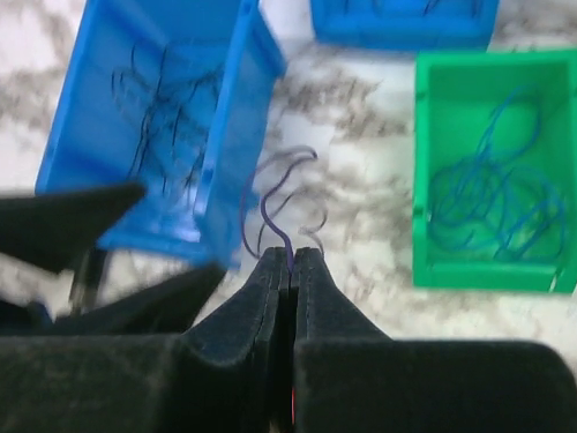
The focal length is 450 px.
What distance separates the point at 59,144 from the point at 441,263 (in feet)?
1.039

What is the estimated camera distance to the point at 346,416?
3.1 centimetres

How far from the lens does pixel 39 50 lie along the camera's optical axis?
531mm

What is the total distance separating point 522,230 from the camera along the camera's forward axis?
1.227 ft

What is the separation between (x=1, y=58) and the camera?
1.783 ft

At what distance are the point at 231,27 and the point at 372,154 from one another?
181mm

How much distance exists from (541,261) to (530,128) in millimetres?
117

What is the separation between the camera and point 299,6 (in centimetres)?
45.8

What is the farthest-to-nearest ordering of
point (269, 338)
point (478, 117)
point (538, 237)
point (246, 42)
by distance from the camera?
point (478, 117) > point (538, 237) > point (246, 42) > point (269, 338)

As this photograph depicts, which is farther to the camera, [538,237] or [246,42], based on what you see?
[538,237]

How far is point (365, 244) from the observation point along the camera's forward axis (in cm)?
40.8

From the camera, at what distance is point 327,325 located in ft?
0.273

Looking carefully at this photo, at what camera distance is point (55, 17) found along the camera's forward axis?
0.533 metres

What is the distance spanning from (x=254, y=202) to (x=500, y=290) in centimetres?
23.2

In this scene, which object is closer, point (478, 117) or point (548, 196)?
point (548, 196)

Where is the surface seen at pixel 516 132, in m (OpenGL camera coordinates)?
(0.201, 0.074, -0.385)

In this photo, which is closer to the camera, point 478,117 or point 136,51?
point 478,117

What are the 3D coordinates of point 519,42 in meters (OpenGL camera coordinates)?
(0.214, 0.161, -0.399)

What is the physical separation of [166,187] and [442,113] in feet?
0.907

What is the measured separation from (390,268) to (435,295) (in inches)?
1.74

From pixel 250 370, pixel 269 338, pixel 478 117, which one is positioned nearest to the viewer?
pixel 250 370

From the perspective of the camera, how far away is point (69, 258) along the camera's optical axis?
0.912ft

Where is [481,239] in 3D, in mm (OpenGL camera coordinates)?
(166, -20, -382)
